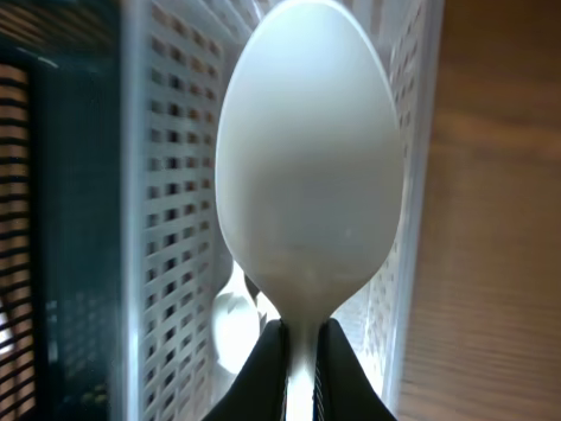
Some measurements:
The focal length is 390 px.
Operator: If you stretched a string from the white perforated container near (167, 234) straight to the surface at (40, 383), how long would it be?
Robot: Around 185 mm.
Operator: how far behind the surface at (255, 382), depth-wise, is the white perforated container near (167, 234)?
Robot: Around 137 mm.
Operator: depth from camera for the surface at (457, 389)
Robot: Around 245 mm.
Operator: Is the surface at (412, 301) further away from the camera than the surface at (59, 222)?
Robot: No.
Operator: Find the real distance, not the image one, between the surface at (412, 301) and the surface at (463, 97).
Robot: Around 129 mm.
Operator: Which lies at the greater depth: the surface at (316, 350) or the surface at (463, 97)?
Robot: The surface at (463, 97).
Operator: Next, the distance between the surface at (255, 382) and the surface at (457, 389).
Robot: Around 231 mm.
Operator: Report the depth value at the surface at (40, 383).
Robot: Around 290 mm.
